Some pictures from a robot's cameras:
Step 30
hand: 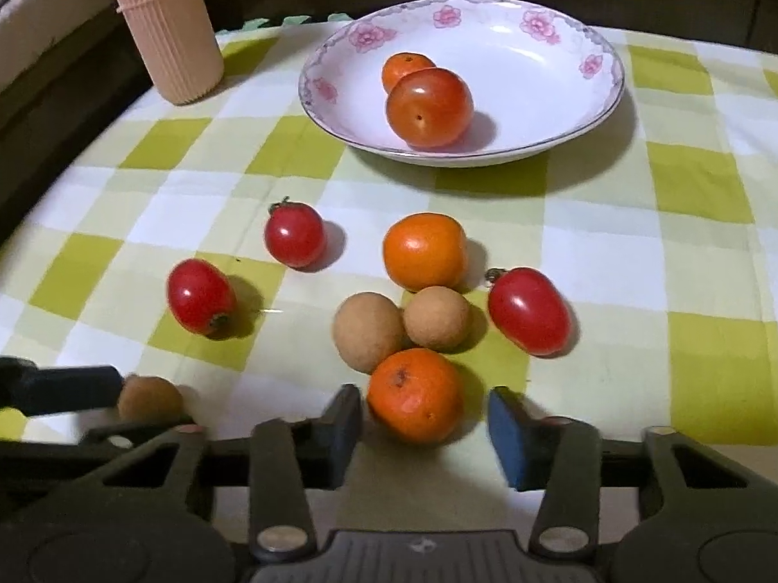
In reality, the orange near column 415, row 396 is 33 mm wide.
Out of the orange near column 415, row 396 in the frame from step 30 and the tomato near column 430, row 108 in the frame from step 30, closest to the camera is the orange.
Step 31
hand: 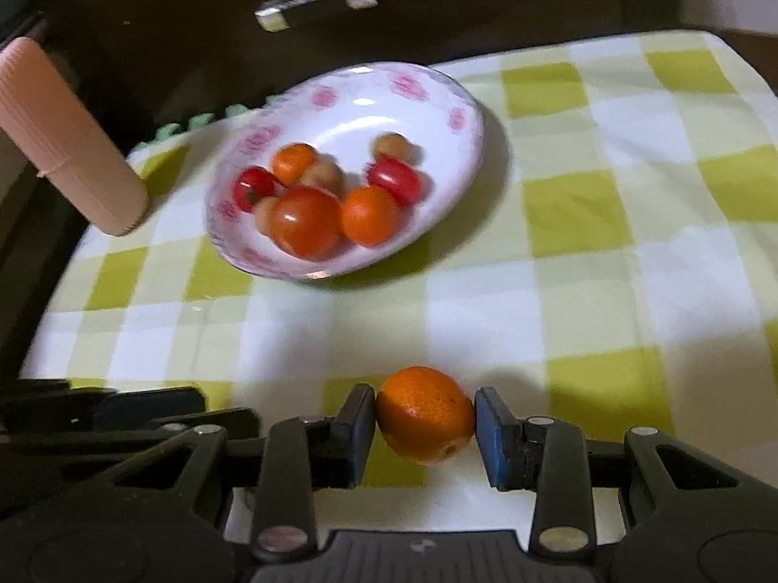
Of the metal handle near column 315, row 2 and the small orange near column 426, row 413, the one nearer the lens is the small orange.
